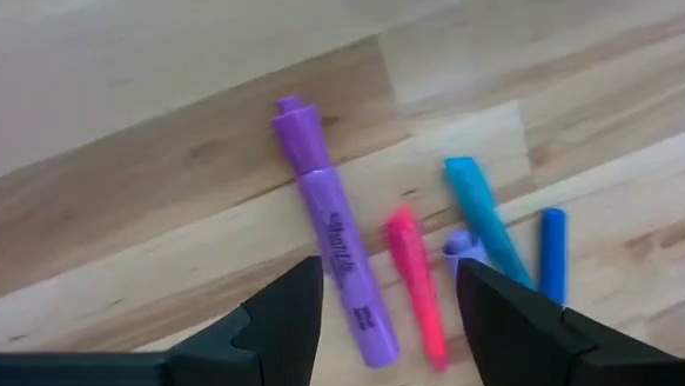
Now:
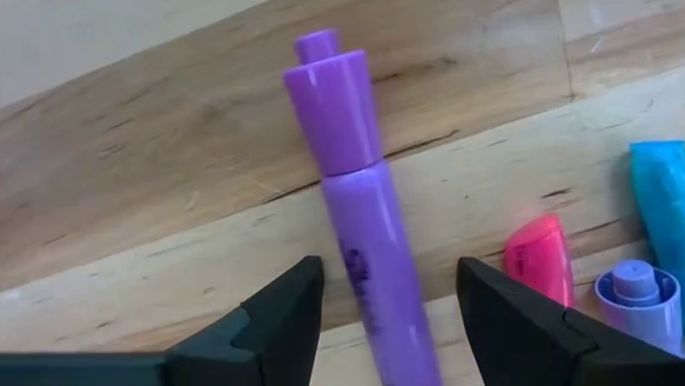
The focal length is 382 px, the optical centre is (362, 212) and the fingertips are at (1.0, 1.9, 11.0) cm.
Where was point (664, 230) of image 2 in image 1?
[473, 211]
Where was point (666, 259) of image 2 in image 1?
[476, 227]
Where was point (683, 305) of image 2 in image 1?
[490, 254]
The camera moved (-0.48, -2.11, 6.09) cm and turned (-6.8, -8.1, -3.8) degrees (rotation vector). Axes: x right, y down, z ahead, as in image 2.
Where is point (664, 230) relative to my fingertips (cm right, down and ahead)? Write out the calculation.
In image 1: (473, 211)
Lens distortion: small
With the camera's turn undone = (473, 211) rotated by (6.8, 8.1, 3.8) degrees = (537, 174)
Shift in x = 537 - 664 = -127 px
Pixels from centre = 537 - 362 = 175 px
Depth = (focal length × move right - pixels from centre × move ahead) / shift = (382 × (-0.48) - 175 × 6.09) / (-127) = (-183.36 - 1065.75) / (-127) = -1249.11 / (-127) = 9.8 cm
Right of the camera = (x - centre x) × depth / focal length = (664 - 362) × 9.8 / 382 = 7.7 cm
Down from the camera = (y - centre y) × depth / focal length = (230 - 212) × 9.8 / 382 = 0.5 cm
Offset = (right, down, depth) - fingertips = (7.7, 0.5, 9.8) - (1.0, 1.9, 11.0) = (6.7, -1.4, -1.2) cm
Between the fingers? no
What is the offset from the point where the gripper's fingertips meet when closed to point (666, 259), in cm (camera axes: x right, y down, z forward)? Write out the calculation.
In image 1: (476, 227)
Lens distortion: small
With the camera's turn undone = (476, 227) rotated by (6.8, 8.1, 3.8) degrees = (538, 191)
Shift in x = 538 - 666 = -128 px
Pixels from centre = 538 - 362 = 176 px
Depth = (focal length × move right - pixels from centre × move ahead) / shift = (382 × (-0.48) - 176 × 6.09) / (-128) = (-183.36 - 1071.84) / (-128) = -1255.2 / (-128) = 9.8 cm
Right of the camera = (x - centre x) × depth / focal length = (666 - 362) × 9.8 / 382 = 7.8 cm
Down from the camera = (y - centre y) × depth / focal length = (259 - 212) × 9.8 / 382 = 1.2 cm
Offset = (right, down, depth) - fingertips = (7.8, 1.2, 9.8) - (1.0, 1.9, 11.0) = (6.8, -0.7, -1.2) cm
Between the fingers? no
